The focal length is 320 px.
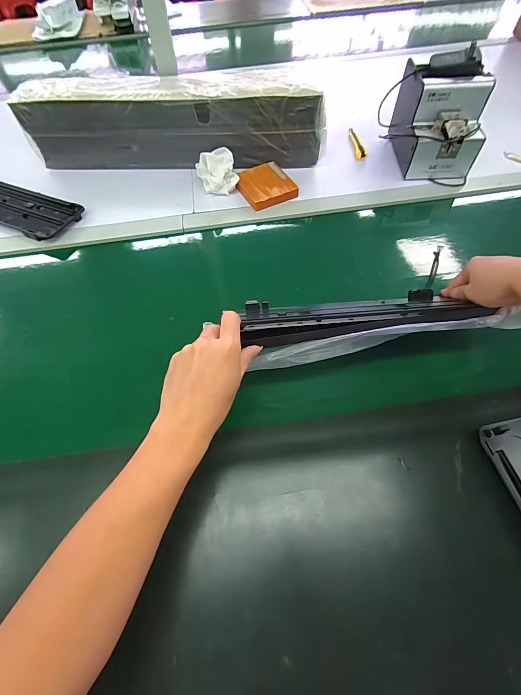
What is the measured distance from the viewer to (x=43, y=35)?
3.880 ft

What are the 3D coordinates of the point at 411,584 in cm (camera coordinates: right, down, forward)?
(14.8, 23.1, 31.5)

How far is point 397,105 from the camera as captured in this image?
693 mm

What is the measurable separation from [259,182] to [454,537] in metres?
0.646

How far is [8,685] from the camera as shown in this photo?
20.1 centimetres

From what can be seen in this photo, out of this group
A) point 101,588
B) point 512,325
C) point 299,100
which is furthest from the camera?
point 299,100

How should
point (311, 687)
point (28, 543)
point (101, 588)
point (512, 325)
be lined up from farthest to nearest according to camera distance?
point (512, 325) → point (28, 543) → point (311, 687) → point (101, 588)

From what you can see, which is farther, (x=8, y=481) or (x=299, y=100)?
(x=299, y=100)

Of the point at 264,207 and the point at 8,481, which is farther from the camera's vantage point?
the point at 264,207

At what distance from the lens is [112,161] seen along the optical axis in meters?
0.715

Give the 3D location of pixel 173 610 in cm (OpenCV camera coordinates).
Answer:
(-8.5, 25.5, 31.4)

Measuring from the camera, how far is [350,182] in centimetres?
69.5

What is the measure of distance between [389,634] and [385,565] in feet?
0.174

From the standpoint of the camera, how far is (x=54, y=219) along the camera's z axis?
0.626 metres

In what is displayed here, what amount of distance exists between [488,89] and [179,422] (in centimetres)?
76.1

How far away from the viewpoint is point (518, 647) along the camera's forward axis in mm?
290

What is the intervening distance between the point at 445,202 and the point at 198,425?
72.8 cm

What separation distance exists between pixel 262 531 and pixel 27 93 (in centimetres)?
88.4

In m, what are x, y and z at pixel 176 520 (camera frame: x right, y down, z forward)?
(-0.092, 0.188, 0.351)

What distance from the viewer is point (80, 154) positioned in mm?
711

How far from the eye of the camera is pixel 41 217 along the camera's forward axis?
62.9cm

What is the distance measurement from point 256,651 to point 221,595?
56mm

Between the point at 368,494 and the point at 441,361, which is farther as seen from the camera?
the point at 441,361
